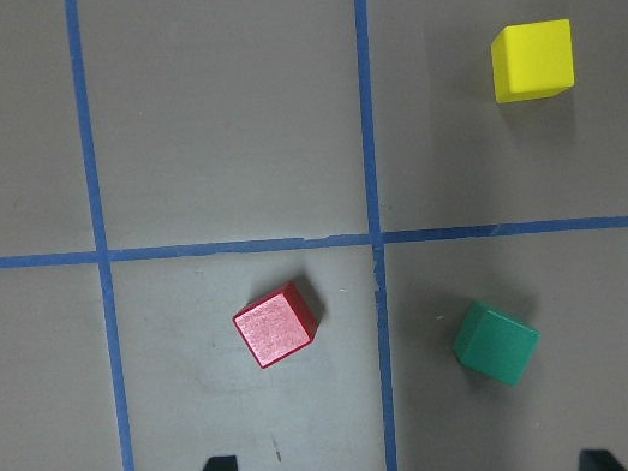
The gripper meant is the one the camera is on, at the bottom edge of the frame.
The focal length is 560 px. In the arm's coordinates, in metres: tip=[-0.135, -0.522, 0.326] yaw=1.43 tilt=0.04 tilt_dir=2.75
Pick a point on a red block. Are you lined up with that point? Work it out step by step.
Red block: at (276, 326)
Where the gripper would land: (375, 301)
Error right in the image ~ -0.078 m
Error up in the image ~ -0.009 m
Image right, in the arm's axes = (cos(yaw), sin(yaw)) = (cos(1.43), sin(1.43)) = (0.140, 0.990)
Image up, in the arm's axes = (-sin(yaw), cos(yaw)) = (-0.990, 0.140)
Move = error right * image right + error up * image up = -0.078 * (0.140, 0.990) + (-0.009) * (-0.990, 0.140) = (-0.002, -0.078) m
Goal = tip + move = (-0.135, -0.522) + (-0.002, -0.078) = (-0.137, -0.600) m
Distance to move = sqrt((-0.002)**2 + (-0.078)**2) = 0.078 m
Lined up (within 0.02 m)? 0.078 >= 0.02, so no
